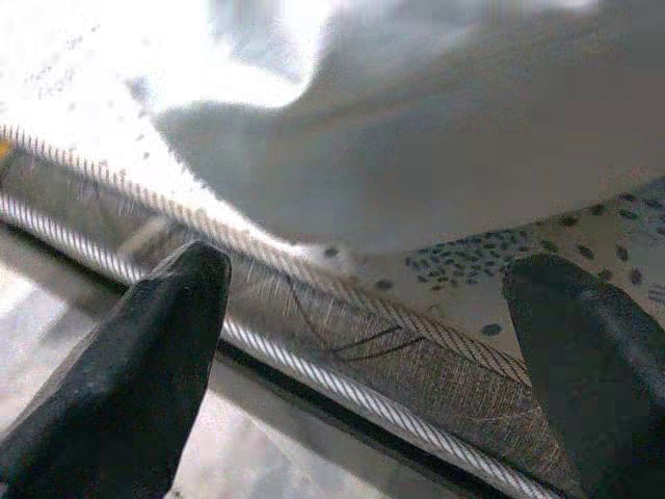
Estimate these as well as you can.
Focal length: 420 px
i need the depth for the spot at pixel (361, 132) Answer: 87 millimetres
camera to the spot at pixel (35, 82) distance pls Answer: 304 millimetres
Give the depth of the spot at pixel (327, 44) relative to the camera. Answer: 76 millimetres
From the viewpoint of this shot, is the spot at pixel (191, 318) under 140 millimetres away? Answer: yes
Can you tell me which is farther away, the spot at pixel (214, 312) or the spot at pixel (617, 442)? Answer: the spot at pixel (214, 312)
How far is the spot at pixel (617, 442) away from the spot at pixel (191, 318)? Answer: 71 millimetres
